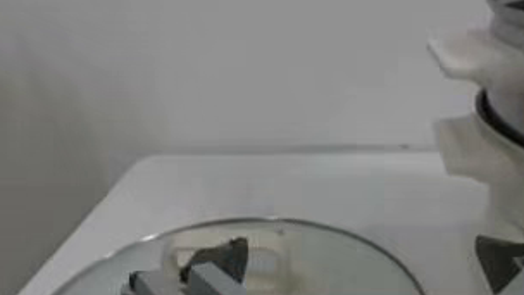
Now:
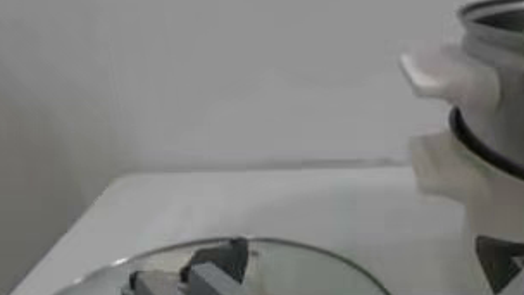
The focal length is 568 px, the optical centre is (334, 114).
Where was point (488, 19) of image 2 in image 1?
[519, 3]
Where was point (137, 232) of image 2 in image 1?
[162, 211]
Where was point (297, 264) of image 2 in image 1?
[319, 244]
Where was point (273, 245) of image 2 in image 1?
[296, 226]
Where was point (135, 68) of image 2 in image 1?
[159, 51]
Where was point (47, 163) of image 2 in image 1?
[72, 143]
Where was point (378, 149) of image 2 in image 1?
[398, 134]
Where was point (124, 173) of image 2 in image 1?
[148, 154]
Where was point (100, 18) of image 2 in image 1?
[126, 1]
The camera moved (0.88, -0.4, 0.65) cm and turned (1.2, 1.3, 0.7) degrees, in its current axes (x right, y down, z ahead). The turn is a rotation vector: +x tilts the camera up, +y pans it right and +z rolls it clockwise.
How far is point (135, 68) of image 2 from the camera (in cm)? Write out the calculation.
In image 1: (159, 51)
Lens distortion: small
Corrected for the turn = (159, 51) rotated by (-1.2, -1.3, -0.7) degrees = (144, 65)
Parallax in x = 144 - 135 = 9 px, too small to triangulate
Depth by eye ≈ 67.4 cm
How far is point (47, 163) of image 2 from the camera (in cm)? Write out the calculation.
In image 1: (72, 143)
Lens distortion: small
Corrected for the turn = (72, 143) rotated by (-1.2, -1.3, -0.7) degrees = (56, 159)
Parallax in x = 56 - 47 = 9 px, too small to triangulate
Depth by eye ≈ 71.0 cm
